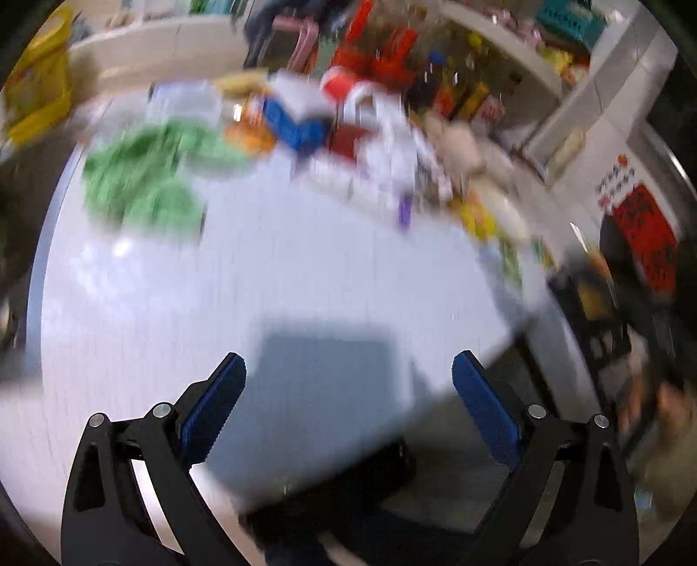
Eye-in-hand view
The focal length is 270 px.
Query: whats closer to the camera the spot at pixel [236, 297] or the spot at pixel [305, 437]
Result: the spot at pixel [305, 437]
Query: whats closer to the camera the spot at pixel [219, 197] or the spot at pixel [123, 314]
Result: the spot at pixel [123, 314]
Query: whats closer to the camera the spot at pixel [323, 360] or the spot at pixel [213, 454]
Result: the spot at pixel [213, 454]
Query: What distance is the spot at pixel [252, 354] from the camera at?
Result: roughly 15.1 centimeters
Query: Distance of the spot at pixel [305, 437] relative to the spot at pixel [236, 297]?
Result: roughly 9.9 centimeters
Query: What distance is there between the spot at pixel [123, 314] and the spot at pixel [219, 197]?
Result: roughly 12.9 centimeters
